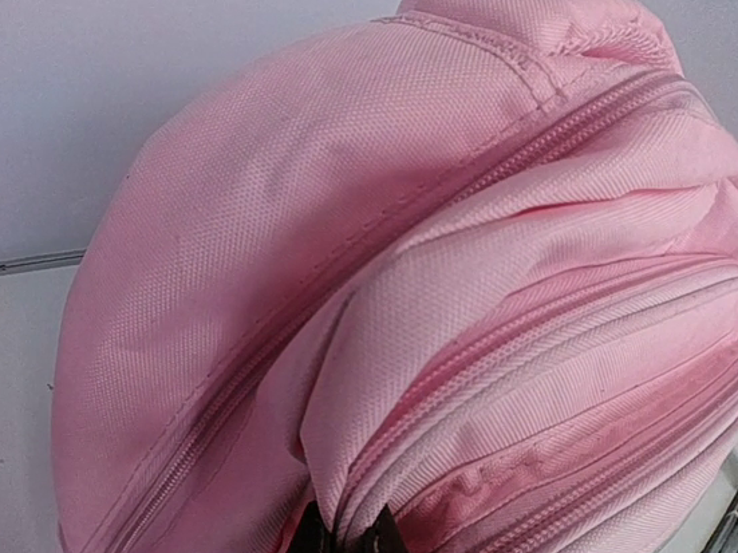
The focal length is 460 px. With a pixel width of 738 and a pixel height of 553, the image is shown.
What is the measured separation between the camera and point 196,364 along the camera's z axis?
8.5 cm

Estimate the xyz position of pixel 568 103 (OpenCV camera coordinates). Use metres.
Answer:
(0.040, -0.034, 0.080)

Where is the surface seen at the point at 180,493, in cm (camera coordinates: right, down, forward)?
(-4.3, 4.9, 8.9)

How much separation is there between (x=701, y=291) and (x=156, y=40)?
1.831 feet

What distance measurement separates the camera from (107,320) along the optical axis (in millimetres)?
80

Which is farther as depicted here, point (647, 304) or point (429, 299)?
point (647, 304)

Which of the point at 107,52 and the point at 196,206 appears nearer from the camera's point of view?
the point at 196,206

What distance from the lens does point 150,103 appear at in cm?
49.4

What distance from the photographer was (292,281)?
0.280ft

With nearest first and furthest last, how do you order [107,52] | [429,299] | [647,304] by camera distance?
[429,299], [647,304], [107,52]

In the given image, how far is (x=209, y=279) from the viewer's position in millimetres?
81

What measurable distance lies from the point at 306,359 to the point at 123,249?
43mm

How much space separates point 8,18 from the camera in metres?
0.332

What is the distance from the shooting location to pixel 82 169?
0.496 m

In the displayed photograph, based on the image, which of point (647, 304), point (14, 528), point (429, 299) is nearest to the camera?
point (429, 299)

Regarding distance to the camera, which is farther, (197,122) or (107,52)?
(107,52)

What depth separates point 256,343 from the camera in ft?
0.284

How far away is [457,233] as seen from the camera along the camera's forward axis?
0.244 feet

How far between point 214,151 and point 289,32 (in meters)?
0.532

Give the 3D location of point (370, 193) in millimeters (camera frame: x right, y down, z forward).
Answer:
(0, -15, 82)

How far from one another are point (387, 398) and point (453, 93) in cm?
5.5

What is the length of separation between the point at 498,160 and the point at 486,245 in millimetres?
20
